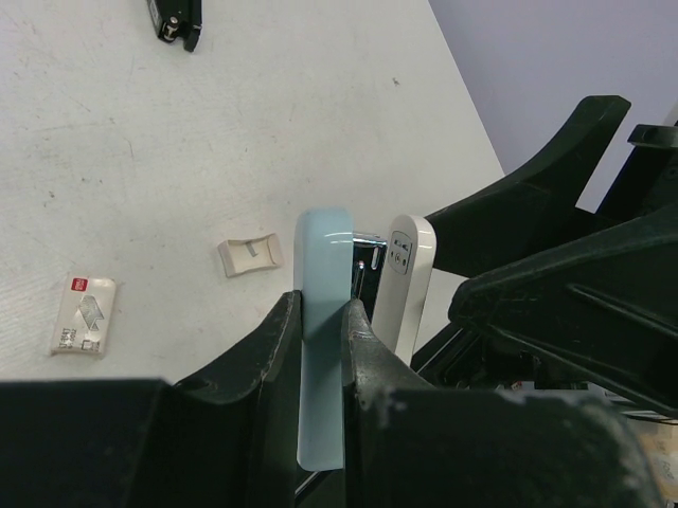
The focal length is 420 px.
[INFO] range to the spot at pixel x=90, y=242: 29.7 cm.
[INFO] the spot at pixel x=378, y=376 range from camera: 7.8 cm.
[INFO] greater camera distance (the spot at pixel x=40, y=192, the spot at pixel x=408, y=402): The spot at pixel x=40, y=192.
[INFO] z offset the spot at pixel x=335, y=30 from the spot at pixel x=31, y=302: 24.9 cm.
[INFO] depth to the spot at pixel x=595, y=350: 13.1 cm.
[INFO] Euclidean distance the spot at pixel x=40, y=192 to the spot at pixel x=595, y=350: 33.5 cm.
